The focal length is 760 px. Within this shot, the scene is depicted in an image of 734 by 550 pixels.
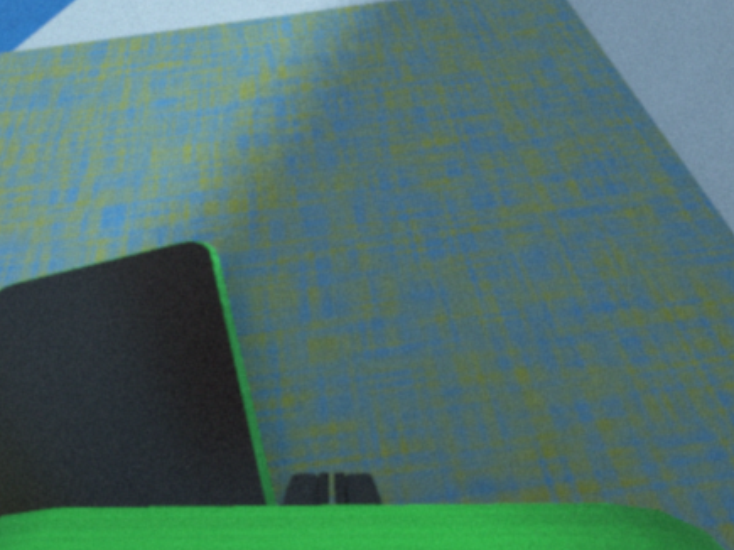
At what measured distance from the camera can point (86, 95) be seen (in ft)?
1.017

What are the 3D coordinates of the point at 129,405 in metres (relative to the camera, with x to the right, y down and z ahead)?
(-0.060, 0.033, 0.191)

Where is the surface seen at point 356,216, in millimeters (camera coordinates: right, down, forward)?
(-3, -19, 248)

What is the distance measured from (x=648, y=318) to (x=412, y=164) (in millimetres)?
95

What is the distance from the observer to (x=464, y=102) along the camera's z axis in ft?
0.949

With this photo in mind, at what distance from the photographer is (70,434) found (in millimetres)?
186

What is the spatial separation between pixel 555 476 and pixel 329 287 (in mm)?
84

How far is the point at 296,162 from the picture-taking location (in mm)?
270

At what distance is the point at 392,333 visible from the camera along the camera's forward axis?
8.40 inches

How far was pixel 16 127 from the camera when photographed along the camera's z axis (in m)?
0.297

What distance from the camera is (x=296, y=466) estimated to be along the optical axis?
0.186 metres

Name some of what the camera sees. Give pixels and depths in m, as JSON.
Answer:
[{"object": "phone", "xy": [113, 392], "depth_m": 0.194}]

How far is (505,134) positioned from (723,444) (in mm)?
132

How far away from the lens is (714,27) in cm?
31.8
